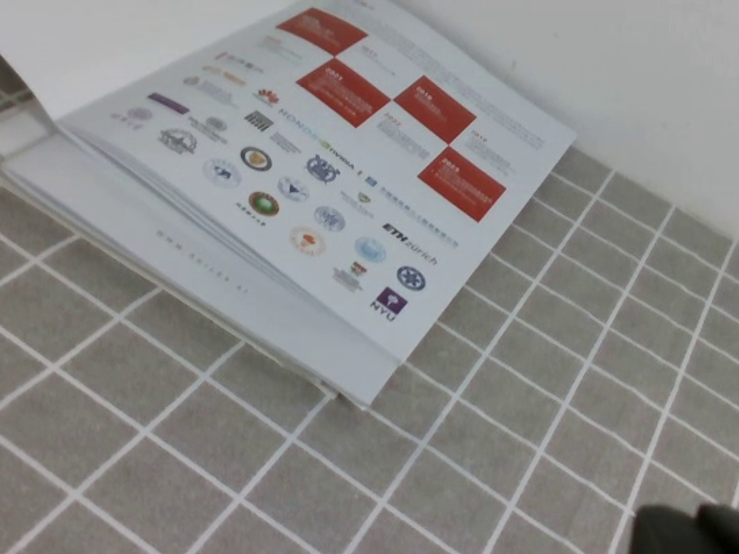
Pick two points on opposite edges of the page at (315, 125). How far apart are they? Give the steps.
Physical span ≈ 20.5 cm
Endpoints: (205, 49), (491, 247)
Apparent span = √((491 − 205)² + (247 − 49)²) = 348 px
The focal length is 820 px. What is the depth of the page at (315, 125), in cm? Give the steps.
Depth = focal length × physical span / apparent span = 820 × 20.5 / 348 = 48.3 cm
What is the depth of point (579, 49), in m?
0.561
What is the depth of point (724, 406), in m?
0.466
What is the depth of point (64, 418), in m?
0.331
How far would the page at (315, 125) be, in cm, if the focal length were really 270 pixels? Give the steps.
Depth = focal length × physical span / apparent span = 270 × 20.5 / 348 = 15.9 cm
